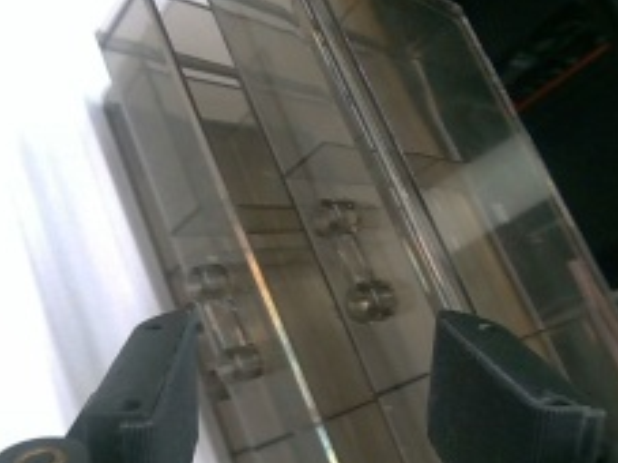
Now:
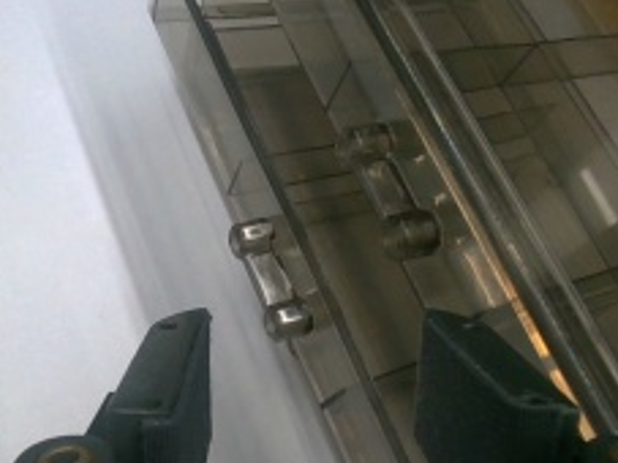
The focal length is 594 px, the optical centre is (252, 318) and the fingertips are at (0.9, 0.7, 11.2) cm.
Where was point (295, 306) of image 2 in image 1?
[247, 351]
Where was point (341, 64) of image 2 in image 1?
[310, 140]
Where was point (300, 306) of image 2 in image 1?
[253, 351]
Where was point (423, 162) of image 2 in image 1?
[387, 240]
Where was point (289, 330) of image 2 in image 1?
[243, 374]
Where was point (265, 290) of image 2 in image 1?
[219, 333]
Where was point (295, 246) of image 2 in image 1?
[256, 291]
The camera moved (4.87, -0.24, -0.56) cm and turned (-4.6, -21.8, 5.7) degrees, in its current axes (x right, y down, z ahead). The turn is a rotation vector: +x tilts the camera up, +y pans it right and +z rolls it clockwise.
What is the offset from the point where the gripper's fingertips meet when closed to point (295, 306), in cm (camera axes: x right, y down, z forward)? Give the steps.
Match in image 1: (247, 351)
Lens distortion: small
With the camera's turn undone = (247, 351) rotated by (4.6, 21.8, -5.7) degrees = (485, 292)
Parallax in x = 485 − 295 = 190 px
Pixels from centre = 485 − 252 = 233 px
Depth = (focal length × move right − pixels from centre × move ahead) ÷ parallax = (594 × 4.87 − 233 × (-0.56)) ÷ 190 = (2892.78 − (-130.48)) ÷ 190 = 3023.26 ÷ 190 = 15.9 cm
Right of the camera = (x − centre x) × depth ÷ focal length = (295 − 252) × 15.9 ÷ 594 = 1.2 cm
Down from the camera = (y − centre y) × depth ÷ focal length = (306 − 318) × 15.9 ÷ 594 = -0.3 cm
Offset = (right, down, depth) − fingertips = (1.2, -0.3, 15.9) − (0.9, 0.7, 11.2) = (0.3, -1.0, 4.7) cm
If I closed now, would that point be between the fingertips? no
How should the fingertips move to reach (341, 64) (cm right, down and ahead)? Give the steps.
Match in image 1: (310, 140)
Lens distortion: small
With the camera's turn undone = (310, 140) rotated by (4.6, 21.8, -5.7) degrees = (541, 44)
Parallax in x = 541 − 341 = 200 px
Pixels from centre = 541 − 252 = 289 px
Depth = (focal length × move right − pixels from centre × move ahead) ÷ parallax = (594 × 4.87 − 289 × (-0.56)) ÷ 200 = (2892.78 − (-161.84)) ÷ 200 = 3054.62 ÷ 200 = 15.3 cm
Right of the camera = (x − centre x) × depth ÷ focal length = (341 − 252) × 15.3 ÷ 594 = 2.3 cm
Down from the camera = (y − centre y) × depth ÷ focal length = (64 − 318) × 15.3 ÷ 594 = -6.5 cm
Offset = (right, down, depth) − fingertips = (2.3, -6.5, 15.3) − (0.9, 0.7, 11.2) = (1.4, -7.2, 4.1) cm
If I closed now, would that point be between the fingertips? no
